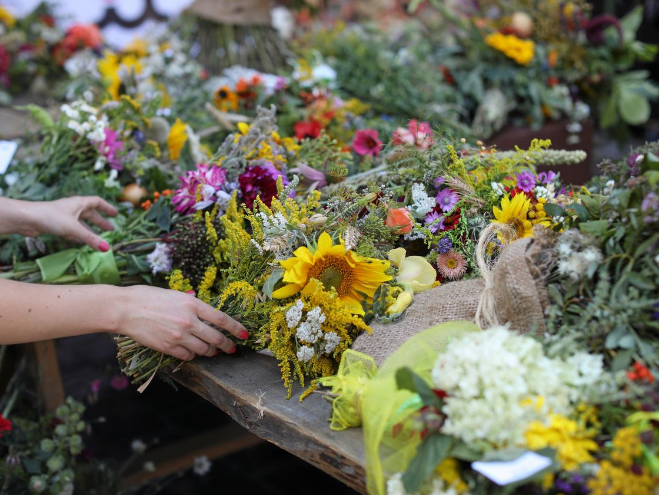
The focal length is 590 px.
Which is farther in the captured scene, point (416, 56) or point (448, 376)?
point (416, 56)

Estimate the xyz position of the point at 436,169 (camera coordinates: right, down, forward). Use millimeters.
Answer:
(231, -168, 1277)

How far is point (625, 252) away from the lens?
893 millimetres

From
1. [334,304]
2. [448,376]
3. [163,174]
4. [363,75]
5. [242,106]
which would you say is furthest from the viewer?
[363,75]

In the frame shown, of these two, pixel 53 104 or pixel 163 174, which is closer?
pixel 163 174

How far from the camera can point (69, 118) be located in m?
1.79

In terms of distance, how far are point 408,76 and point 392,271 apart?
5.91ft

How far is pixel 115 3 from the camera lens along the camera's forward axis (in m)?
4.81

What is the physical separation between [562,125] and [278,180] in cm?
210

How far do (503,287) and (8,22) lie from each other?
3.65 m

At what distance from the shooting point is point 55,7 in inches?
150

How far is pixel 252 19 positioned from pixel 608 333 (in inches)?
98.4

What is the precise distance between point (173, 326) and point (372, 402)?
44 centimetres

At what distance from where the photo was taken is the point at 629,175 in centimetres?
102

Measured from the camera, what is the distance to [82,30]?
3.53 m

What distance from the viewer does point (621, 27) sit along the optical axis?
9.16ft

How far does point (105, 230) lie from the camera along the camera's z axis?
5.28 ft

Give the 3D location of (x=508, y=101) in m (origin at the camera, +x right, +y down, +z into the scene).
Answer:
(0.83, -0.68, 2.75)

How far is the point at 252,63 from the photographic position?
2913mm

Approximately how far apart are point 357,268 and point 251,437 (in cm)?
145

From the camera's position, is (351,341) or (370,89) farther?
(370,89)

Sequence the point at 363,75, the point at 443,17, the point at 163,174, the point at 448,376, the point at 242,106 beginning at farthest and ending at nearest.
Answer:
the point at 443,17 > the point at 363,75 > the point at 242,106 > the point at 163,174 > the point at 448,376

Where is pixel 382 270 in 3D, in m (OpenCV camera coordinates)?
(0.10, 0.04, 1.08)
